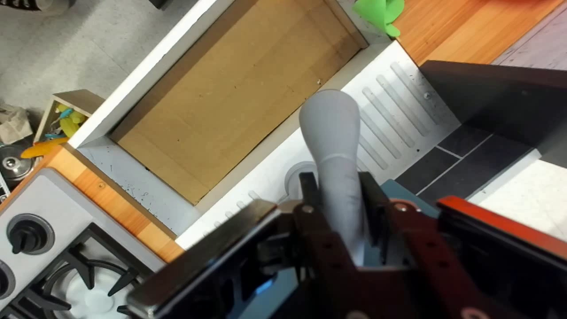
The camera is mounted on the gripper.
Estimate the distance that separates the point at (72,180) and the point at (424,258).
A: 38.3 centimetres
B: 57.2 centimetres
A
dist the point at (398,72) to the point at (79,143)?
A: 68.3 centimetres
B: 35.6 centimetres
B
What distance separates the point at (398,72) from the camera?
A: 137.8 centimetres
B: 54.1 centimetres
C: 86.4 centimetres
D: 33.9 centimetres
D
Which is nearest the camera out of the point at (79,143) and the point at (424,258)?
A: the point at (424,258)
B: the point at (79,143)
A
Quick one: depth of the point at (444,262)?
A: 5.9 centimetres
B: 4.0 centimetres
C: 13.0 centimetres
D: 8.8 centimetres
D
Judge whether the point at (72,180) lies more than 70 centimetres away from the camera.
A: No
B: Yes
A
Work out how far the point at (90,194) is from the camera's viewpoint.
A: 36.7 centimetres
B: 21.6 centimetres
A
